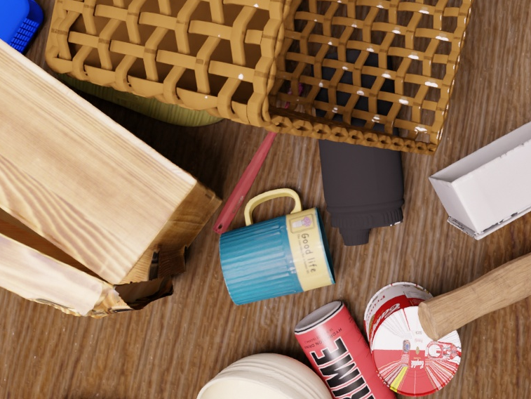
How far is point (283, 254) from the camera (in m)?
0.65
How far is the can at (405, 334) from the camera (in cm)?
66.8
